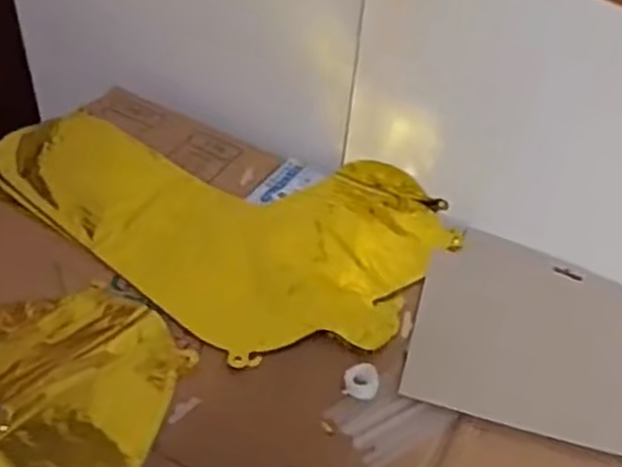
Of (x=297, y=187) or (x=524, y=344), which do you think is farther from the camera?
(x=297, y=187)

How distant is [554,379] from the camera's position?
614 millimetres

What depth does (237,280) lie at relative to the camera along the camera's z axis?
661 millimetres

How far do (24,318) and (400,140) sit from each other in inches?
13.98

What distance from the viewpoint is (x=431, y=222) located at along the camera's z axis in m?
0.734

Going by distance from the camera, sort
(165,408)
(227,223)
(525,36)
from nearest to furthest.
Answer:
(165,408)
(525,36)
(227,223)

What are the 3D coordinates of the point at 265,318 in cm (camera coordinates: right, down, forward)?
(-3.7, 6.9, 63.5)

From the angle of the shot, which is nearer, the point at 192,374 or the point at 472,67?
the point at 192,374

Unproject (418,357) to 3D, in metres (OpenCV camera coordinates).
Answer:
(0.085, 0.098, 0.616)

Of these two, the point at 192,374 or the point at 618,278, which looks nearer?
the point at 192,374

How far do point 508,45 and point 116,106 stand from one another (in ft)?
1.412

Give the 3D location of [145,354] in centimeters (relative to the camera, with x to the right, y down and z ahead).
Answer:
(-12.5, 9.2, 59.9)

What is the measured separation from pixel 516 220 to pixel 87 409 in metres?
0.402

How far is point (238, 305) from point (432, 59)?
0.266 m

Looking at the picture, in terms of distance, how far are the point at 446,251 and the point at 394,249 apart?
0.047m

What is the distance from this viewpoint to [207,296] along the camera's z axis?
647 millimetres

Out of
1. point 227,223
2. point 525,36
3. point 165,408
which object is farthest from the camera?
point 227,223

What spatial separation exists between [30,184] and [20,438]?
271 mm

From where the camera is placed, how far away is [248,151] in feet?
2.614

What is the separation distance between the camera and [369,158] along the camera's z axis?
28.89 inches

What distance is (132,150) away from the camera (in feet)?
2.618

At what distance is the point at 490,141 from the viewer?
688mm

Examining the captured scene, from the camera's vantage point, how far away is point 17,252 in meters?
0.678
